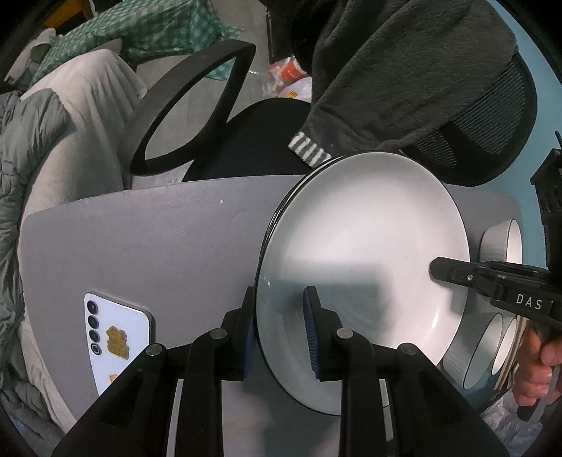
Query: Which of the two, the spot at pixel (218, 279) or the spot at pixel (342, 334), is further from the camera?
Result: The spot at pixel (218, 279).
Query: What depth would a depth sensor at the camera report for the spot at pixel (248, 380)?
Result: ~15.2 cm.
Query: How far off is the spot at pixel (168, 329) from whoever took this picture?
Result: ~14.2 cm.
Query: Is the spot at pixel (114, 307) nearer to the point the photo was taken from than the spot at pixel (315, 76)?
Result: Yep.
Query: How far is the spot at pixel (218, 279) to the spot at pixel (342, 334)?
Result: ~10.4 cm.
Query: From the camera, how far is the spot at pixel (314, 292)?
Result: ~11.1 cm.
Query: How far is the spot at pixel (248, 380) away from the spot at pixel (168, 329)?
Result: ~7.8 cm.
